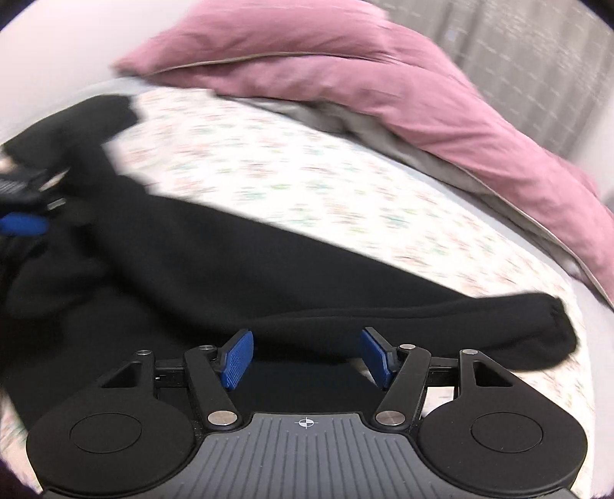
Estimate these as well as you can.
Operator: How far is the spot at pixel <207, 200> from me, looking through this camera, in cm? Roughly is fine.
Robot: 34 centimeters.
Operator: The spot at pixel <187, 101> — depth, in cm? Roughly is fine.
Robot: 55 centimeters.
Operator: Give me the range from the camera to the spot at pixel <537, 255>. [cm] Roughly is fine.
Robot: 51 centimeters.
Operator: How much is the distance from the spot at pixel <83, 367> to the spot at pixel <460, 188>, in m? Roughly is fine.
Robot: 0.70 meters.
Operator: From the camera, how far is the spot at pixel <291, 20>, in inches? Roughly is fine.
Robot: 20 inches.
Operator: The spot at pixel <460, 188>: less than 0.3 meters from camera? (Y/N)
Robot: N.
